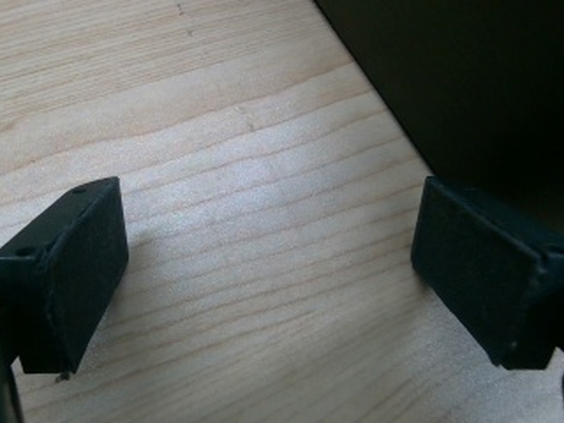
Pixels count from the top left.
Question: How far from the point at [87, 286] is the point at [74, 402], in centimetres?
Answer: Straight line: 3.2 cm.

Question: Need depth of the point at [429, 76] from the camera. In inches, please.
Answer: About 4.1 in from the camera.

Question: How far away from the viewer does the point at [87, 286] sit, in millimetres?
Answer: Approximately 70 mm.

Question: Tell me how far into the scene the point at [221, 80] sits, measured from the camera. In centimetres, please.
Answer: Roughly 12.5 cm.

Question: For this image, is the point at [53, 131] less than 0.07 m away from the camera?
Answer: No.

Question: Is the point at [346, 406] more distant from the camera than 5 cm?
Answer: Yes.

